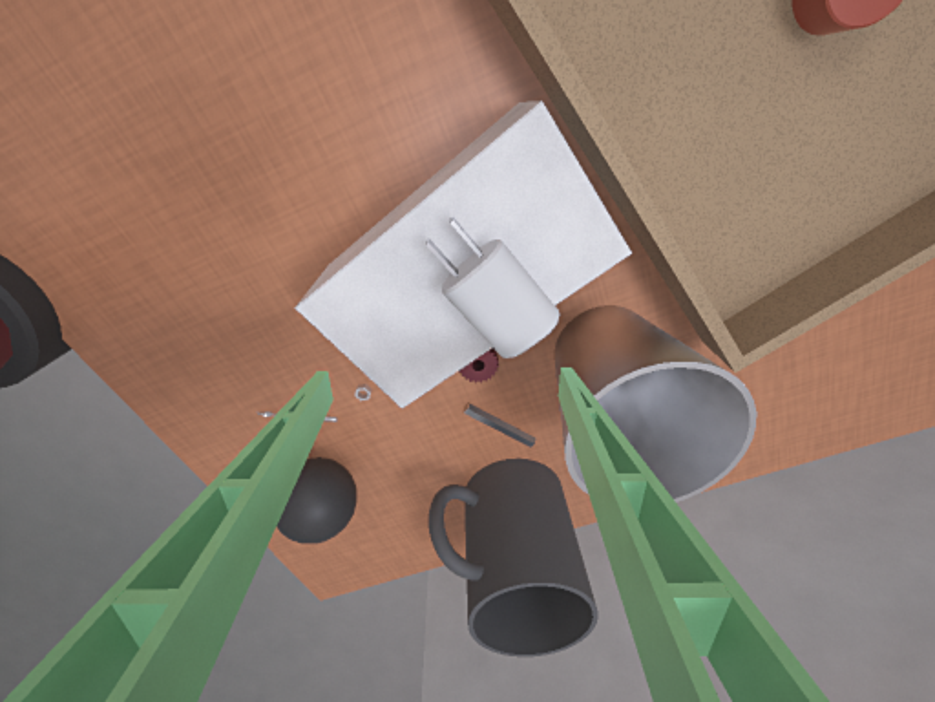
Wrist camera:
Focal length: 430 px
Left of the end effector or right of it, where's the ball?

Left, no doubt.

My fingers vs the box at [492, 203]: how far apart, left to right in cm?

That's 1.9 centimetres to the right.

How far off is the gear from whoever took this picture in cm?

26.3 centimetres.

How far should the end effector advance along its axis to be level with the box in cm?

Approximately 4.2 centimetres.

